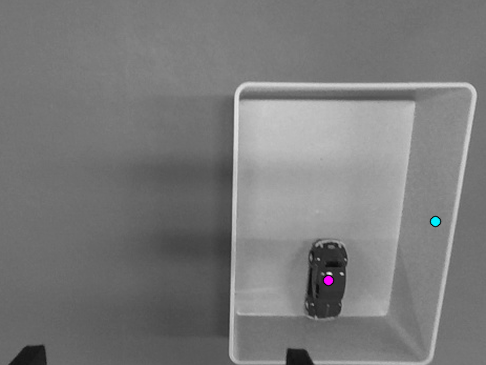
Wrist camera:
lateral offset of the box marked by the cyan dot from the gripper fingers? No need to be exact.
From here, 29 cm to the right.
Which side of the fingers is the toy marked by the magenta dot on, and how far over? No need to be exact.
18 cm to the right.
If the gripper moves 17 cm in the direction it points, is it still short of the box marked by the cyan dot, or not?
yes
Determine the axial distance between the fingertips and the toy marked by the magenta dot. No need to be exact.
About 35 cm, forward only.
